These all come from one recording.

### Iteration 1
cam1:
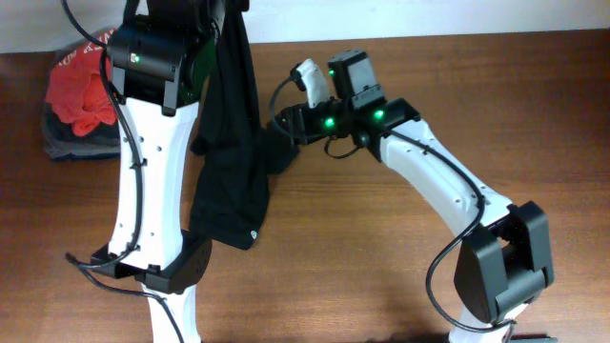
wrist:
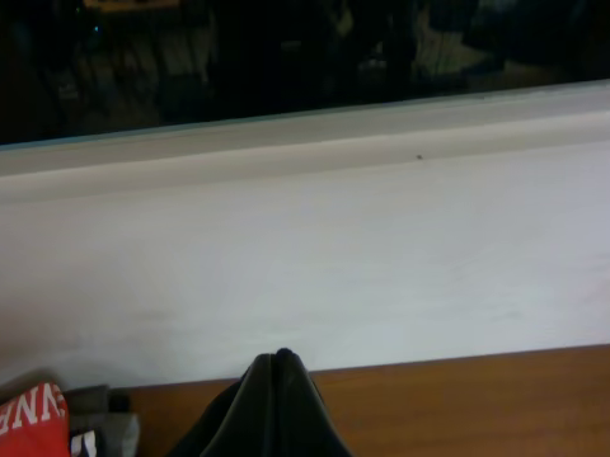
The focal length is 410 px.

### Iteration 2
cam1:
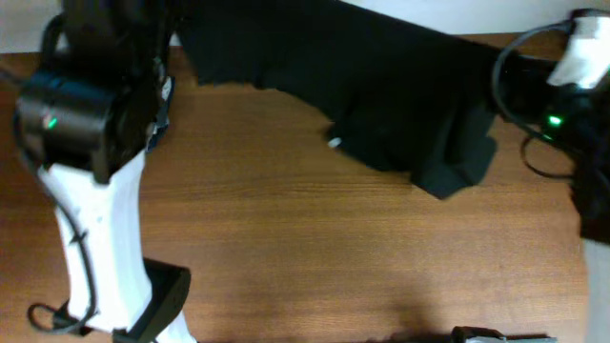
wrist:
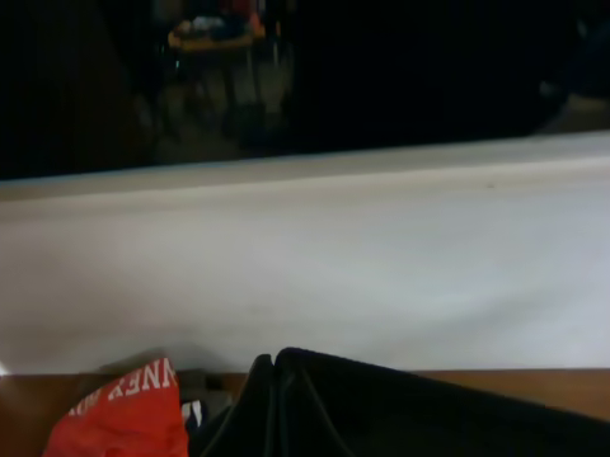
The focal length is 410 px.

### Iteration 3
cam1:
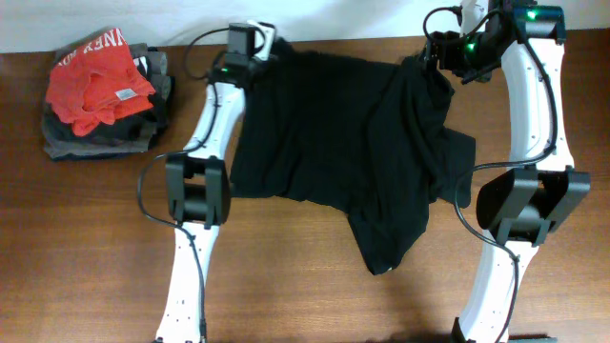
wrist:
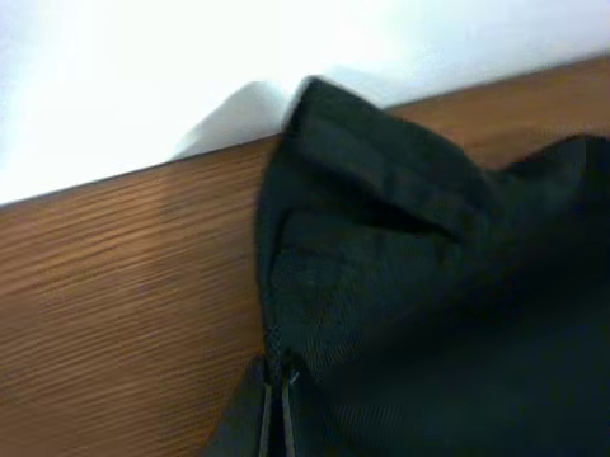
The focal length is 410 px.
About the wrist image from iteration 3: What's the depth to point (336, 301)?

12.8 centimeters

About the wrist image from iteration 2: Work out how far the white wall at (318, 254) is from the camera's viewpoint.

52.3 centimeters

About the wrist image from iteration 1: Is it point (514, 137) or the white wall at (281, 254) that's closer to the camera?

point (514, 137)

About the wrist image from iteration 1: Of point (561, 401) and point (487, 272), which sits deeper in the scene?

point (561, 401)

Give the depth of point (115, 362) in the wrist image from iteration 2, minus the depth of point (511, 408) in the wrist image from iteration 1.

13.8 centimeters

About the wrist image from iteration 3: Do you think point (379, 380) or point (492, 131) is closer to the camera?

point (379, 380)

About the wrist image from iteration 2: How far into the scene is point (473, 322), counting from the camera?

60.2 centimeters

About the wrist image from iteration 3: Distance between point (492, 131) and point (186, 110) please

10.6 centimeters

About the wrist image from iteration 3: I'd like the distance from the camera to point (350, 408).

11.8 centimeters

